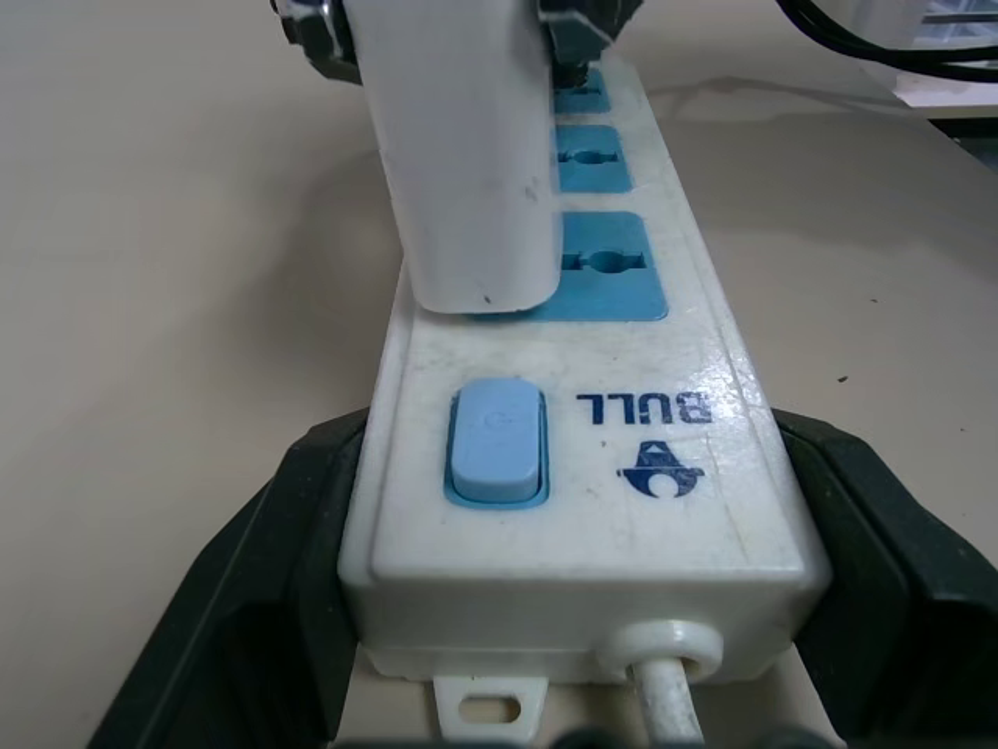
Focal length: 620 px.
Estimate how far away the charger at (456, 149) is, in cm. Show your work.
Real size ≈ 2.2 cm
Endpoints: (384, 167), (554, 126)
Apparent size = sqrt((554 - 384)^2 + (167 - 126)^2) = 175 px
Depth = focal length * real size / apparent size = 620 * 2.2 / 175 = 7.8 cm
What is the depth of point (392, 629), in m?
0.077
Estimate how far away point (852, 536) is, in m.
0.068
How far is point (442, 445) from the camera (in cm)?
8.2
